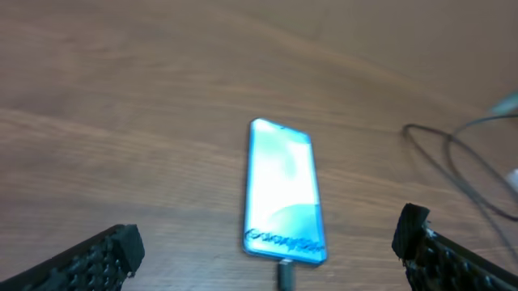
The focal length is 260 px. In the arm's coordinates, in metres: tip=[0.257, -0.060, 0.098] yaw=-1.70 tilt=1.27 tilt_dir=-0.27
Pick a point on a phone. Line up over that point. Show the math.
Phone: pixel (283, 235)
Spot straight below the gripper: below the image
Offset right in the image ≈ 0.067 m
Offset up in the image ≈ 0.059 m
Image right, in the arm's axes = (cos(yaw), sin(yaw)) = (cos(-1.70), sin(-1.70)) = (-0.129, -0.992)
Image up, in the arm's axes = (-sin(yaw), cos(yaw)) = (0.992, -0.129)
Move = offset right * image right + offset up * image up = 0.067 * (-0.129, -0.992) + 0.059 * (0.992, -0.129) = (0.050, -0.074) m
Goal = tip + move = (0.257, -0.060) + (0.050, -0.074) = (0.307, -0.134) m
Length of the move = sqrt(0.050^2 + (-0.074)^2) = 0.089 m
Already lined up (within 0.02 m)? 0.089 >= 0.02, so no
